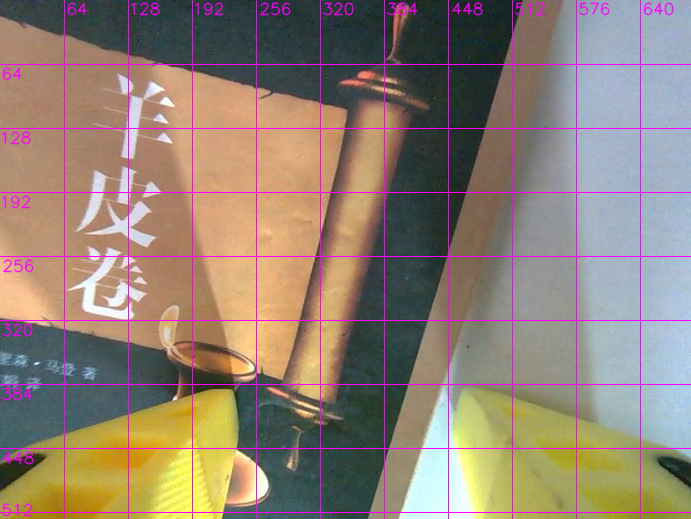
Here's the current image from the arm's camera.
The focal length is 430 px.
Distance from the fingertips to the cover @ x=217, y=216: 0.051 meters.
